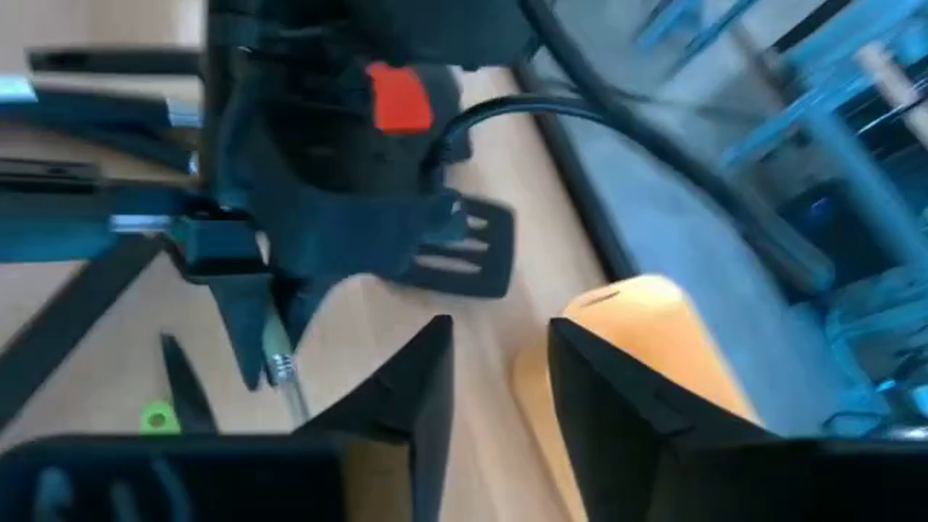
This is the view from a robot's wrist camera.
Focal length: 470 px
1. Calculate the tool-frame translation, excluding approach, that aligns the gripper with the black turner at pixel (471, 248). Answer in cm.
0.5 cm left, 5.8 cm down.
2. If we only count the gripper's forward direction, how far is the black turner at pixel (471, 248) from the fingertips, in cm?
23.1 cm.
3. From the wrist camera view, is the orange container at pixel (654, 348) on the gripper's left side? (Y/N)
N.
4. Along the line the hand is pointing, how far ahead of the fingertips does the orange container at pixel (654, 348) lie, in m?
0.258 m.
